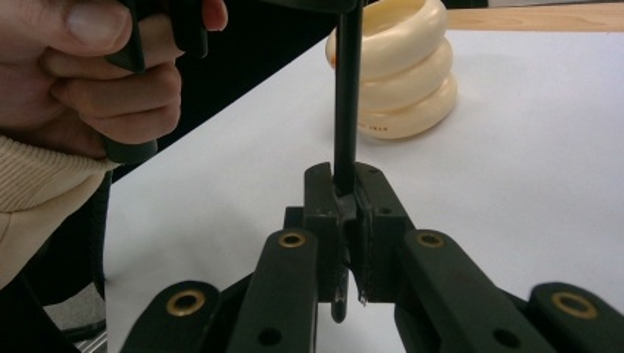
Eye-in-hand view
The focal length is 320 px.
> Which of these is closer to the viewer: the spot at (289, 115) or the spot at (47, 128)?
In the comparison between the spot at (289, 115) and the spot at (47, 128), the closer to the camera is the spot at (47, 128).
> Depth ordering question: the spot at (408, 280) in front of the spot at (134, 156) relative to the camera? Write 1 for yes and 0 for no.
1
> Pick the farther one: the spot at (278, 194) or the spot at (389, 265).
Of the spot at (278, 194) and the spot at (389, 265), the more remote from the camera is the spot at (278, 194).
